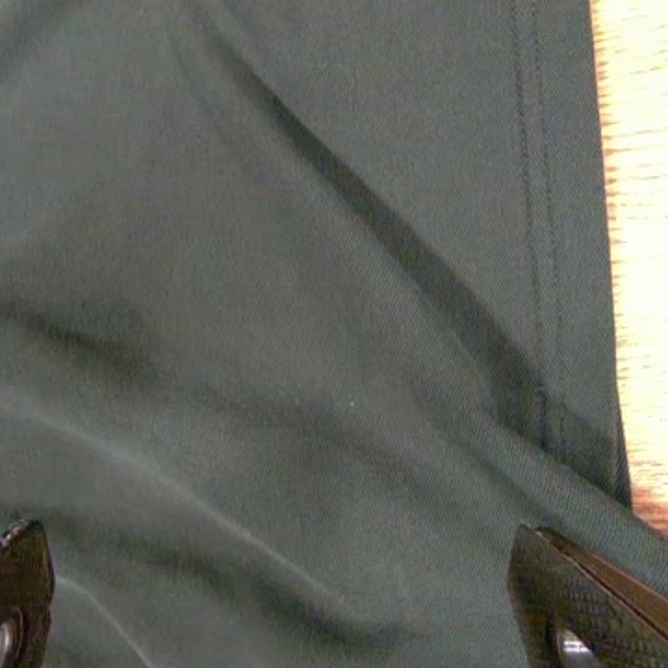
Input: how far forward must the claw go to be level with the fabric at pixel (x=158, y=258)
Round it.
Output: approximately 5 in
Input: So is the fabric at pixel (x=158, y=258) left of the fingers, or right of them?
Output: left
